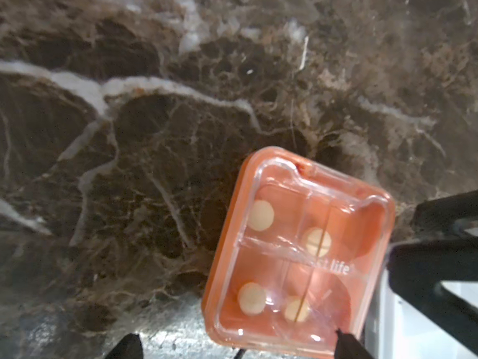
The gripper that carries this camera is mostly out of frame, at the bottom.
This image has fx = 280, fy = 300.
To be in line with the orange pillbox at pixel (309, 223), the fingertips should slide 2.9 cm right.
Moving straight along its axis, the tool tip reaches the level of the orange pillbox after 3.4 cm.
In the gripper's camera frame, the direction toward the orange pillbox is up.
